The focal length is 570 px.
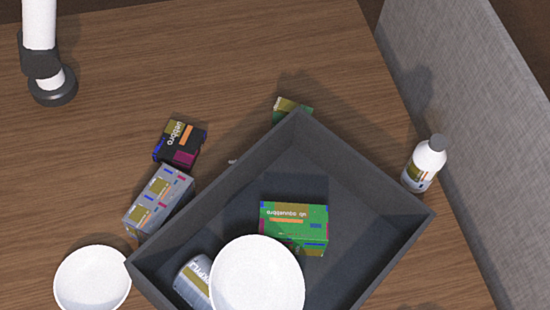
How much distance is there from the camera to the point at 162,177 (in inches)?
38.14

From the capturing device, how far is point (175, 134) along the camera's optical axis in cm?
106.6

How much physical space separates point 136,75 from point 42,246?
15.43 inches

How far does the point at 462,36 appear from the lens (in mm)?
1161

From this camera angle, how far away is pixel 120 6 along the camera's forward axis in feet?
6.97

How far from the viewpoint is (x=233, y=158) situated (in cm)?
107.9

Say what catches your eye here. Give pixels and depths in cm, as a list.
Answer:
- box (180, 146): 105.4 cm
- bowl (92, 282): 93.6 cm

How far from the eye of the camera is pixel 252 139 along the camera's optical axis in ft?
3.62

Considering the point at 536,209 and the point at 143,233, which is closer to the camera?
the point at 143,233

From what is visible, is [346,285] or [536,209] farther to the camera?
[536,209]

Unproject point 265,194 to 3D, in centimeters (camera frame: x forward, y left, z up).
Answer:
(104.3, 1.7, -7.2)

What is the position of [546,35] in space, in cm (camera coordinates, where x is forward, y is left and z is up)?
(220.8, -105.2, 46.4)

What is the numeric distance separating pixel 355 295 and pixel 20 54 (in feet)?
2.36

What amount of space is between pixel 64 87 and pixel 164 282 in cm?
43.5

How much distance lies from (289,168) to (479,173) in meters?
0.42

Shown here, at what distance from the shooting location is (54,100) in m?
1.08

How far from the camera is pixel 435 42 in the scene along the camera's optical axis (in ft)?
4.17
